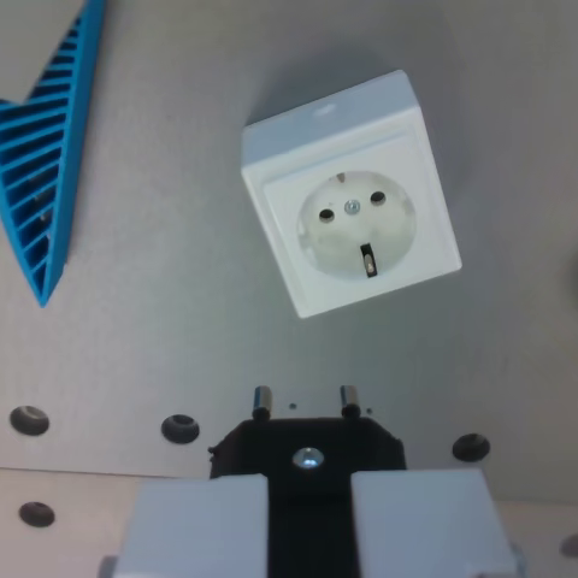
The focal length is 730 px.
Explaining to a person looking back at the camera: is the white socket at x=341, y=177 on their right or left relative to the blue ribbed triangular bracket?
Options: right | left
left

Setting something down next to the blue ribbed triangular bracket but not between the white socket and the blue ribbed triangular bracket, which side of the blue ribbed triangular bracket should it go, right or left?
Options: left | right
left

